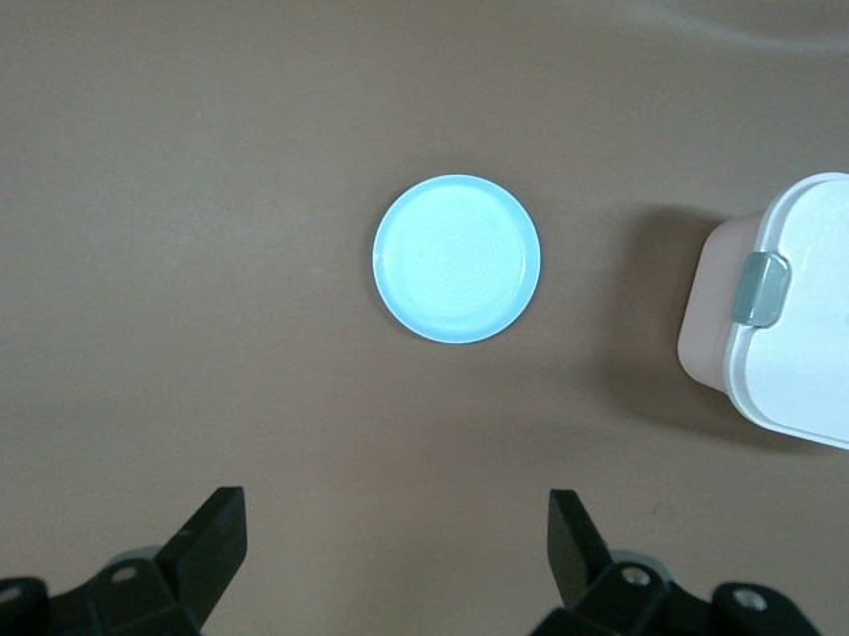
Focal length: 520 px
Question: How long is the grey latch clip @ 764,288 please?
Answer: 6.8 centimeters.

